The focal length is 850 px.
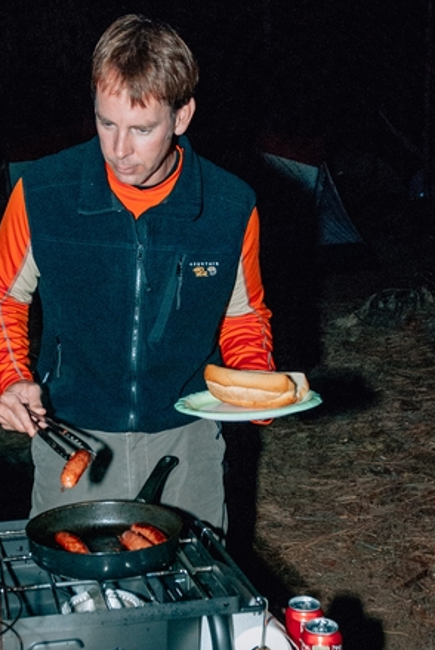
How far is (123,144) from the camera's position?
299 cm

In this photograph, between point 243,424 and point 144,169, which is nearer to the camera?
point 144,169

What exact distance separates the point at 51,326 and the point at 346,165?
2595 cm

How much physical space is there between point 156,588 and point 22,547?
1.73 feet

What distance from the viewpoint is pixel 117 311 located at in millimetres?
3406

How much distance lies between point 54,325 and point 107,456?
23.7 inches

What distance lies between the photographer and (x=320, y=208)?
675 inches

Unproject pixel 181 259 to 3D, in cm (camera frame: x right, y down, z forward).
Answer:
(-15, -26, 342)

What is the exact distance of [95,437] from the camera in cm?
358

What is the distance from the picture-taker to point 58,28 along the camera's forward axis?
19.7m

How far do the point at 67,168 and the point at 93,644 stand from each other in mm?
1916

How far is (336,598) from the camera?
5.59m

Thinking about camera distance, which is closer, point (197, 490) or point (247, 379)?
point (247, 379)

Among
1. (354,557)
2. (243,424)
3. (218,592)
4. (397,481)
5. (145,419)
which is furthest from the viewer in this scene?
(243,424)

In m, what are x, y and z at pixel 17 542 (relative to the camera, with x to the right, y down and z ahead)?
(-0.66, 0.72, 2.77)

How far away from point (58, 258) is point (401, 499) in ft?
14.6

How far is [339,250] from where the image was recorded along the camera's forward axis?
16.9 meters

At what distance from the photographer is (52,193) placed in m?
3.34

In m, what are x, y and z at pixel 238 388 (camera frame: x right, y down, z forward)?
(0.07, 0.21, 2.78)

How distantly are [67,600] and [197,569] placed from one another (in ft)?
1.24

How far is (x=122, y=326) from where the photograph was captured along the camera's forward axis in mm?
3420

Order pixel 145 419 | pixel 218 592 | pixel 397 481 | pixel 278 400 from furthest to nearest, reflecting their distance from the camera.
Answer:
pixel 397 481
pixel 145 419
pixel 278 400
pixel 218 592

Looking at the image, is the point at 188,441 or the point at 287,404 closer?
the point at 287,404
